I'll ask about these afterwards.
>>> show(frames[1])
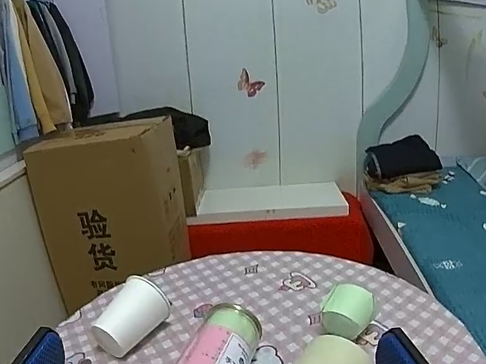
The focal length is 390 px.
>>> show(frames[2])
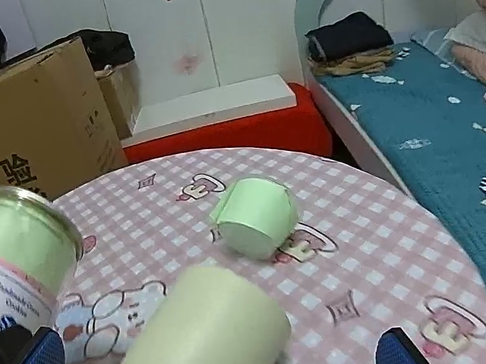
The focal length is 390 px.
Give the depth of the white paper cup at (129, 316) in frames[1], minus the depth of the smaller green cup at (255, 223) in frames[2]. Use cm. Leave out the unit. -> 15.3
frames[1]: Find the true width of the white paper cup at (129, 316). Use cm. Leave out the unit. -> 6.2
